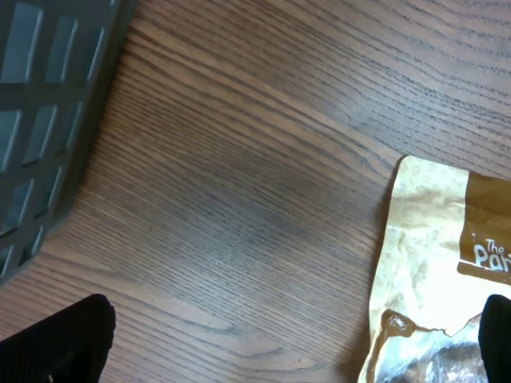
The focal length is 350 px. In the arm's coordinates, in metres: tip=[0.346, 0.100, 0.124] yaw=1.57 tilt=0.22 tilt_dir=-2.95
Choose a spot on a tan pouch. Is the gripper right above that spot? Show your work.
Tan pouch: at (489, 235)
Spot straight below the gripper: (298, 195)
Offset right in the picture ≈ 0.115 m
Offset up in the picture ≈ -0.017 m
Picture right, in the arm's axes = (cos(yaw), sin(yaw)) = (cos(1.57), sin(1.57)) = (0.001, 1.000)
Picture up, in the arm's axes = (-sin(yaw), cos(yaw)) = (-1.000, 0.001)
Move = offset right × picture right + offset up × picture up = 0.115 × (0.001, 1.000) + (-0.017) × (-1.000, 0.001) = (0.017, 0.115) m
New position = tip + move = (0.346, 0.100) + (0.017, 0.115) = (0.363, 0.215) m
Distance to move = √(0.017² + 0.115²) = 0.116 m
Lined up (within 0.02 m)? 0.116 ≥ 0.02, so no
